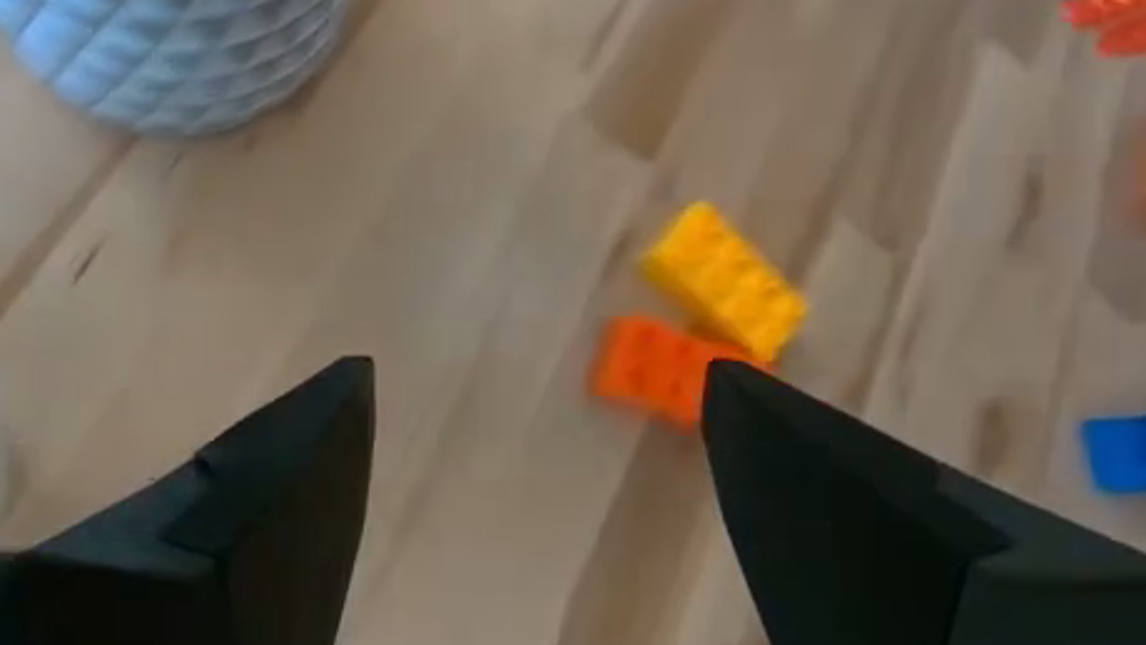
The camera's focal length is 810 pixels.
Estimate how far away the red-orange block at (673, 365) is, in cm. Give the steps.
Actual size ≈ 3.2 cm
Edges: (656, 415), (684, 335)
Size in the image = √((684 − 656)² + (415 − 335)²) = 85 px
Distance from the camera = focal length × actual size ÷ size in the image = 810 × 3.2 ÷ 85 = 30.5 cm
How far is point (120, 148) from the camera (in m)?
0.29
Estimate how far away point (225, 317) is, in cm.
28.8
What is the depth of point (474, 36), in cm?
34.3
